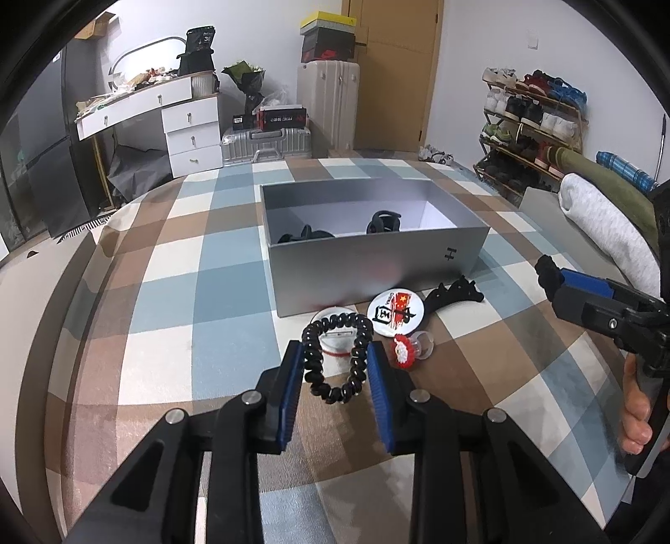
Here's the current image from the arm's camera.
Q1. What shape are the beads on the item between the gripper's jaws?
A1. round

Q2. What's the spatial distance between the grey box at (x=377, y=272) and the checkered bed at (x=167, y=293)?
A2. 18.0 centimeters

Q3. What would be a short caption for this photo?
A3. Gripper holding a beaded bracelet near an open box

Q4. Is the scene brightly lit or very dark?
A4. brightly lit

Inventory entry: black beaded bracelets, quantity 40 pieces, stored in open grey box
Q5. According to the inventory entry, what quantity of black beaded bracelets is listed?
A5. 40 pieces

